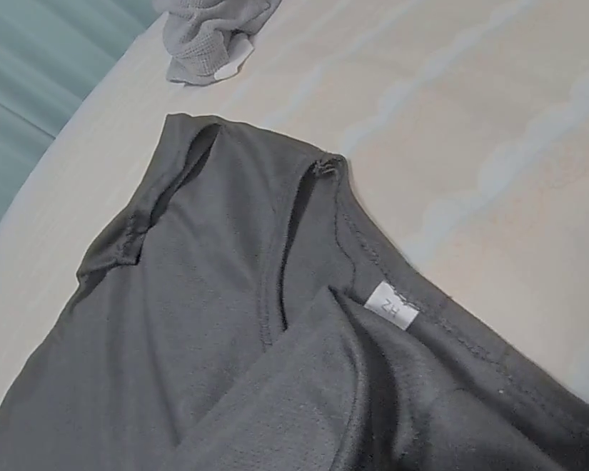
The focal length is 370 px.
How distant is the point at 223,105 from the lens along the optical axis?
0.321 m

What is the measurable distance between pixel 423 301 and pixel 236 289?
9.5 centimetres

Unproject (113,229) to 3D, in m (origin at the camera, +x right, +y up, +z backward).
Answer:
(-0.142, 0.008, -0.279)

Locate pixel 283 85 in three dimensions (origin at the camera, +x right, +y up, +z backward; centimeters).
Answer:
(-0.9, 11.2, -27.3)

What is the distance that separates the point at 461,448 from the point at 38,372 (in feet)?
1.251

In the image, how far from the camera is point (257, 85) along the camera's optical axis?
0.988 feet

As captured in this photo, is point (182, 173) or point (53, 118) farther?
point (53, 118)

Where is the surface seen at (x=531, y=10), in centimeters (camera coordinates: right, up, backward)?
(12.6, 13.1, -17.0)

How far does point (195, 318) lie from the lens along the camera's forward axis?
7.58 inches

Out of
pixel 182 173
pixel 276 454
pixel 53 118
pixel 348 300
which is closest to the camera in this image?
pixel 276 454

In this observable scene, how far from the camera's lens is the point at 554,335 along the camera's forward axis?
93mm

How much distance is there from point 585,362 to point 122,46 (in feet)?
5.493

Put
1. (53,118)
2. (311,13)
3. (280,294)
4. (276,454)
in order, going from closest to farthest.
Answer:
(276,454)
(280,294)
(311,13)
(53,118)

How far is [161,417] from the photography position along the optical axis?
0.563 ft

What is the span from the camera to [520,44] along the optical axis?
0.161 metres

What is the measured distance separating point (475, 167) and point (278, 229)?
9.5 centimetres

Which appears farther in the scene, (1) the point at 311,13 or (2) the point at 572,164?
(1) the point at 311,13

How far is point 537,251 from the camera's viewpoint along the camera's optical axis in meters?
0.110

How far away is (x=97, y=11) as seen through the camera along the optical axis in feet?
4.045

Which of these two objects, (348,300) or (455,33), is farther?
(455,33)

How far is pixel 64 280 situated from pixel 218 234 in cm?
26.7

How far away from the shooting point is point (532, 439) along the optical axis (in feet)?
0.261

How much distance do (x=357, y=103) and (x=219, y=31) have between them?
0.206 meters
